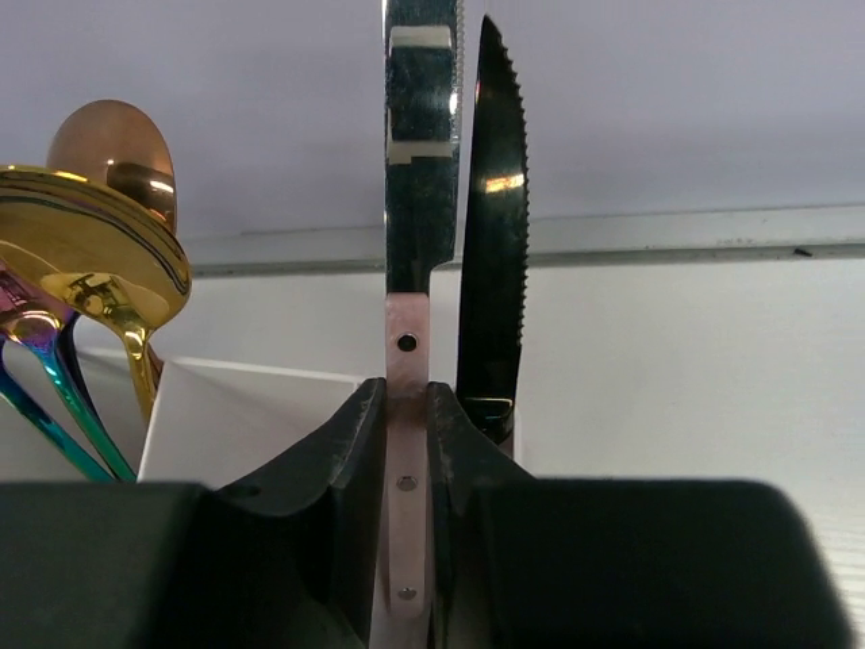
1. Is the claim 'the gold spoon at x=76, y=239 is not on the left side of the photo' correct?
No
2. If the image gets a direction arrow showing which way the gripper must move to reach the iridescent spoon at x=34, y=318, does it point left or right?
Left
